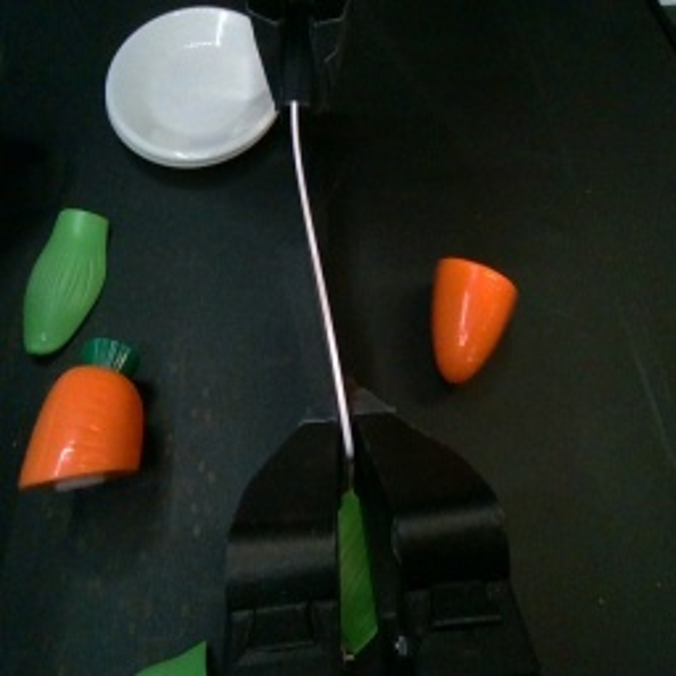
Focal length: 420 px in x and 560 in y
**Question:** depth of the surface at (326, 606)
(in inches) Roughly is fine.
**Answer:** approx. 3 inches

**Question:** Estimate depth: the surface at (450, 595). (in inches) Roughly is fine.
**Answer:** approx. 3 inches

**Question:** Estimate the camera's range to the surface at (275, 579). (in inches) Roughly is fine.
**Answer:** approx. 3 inches

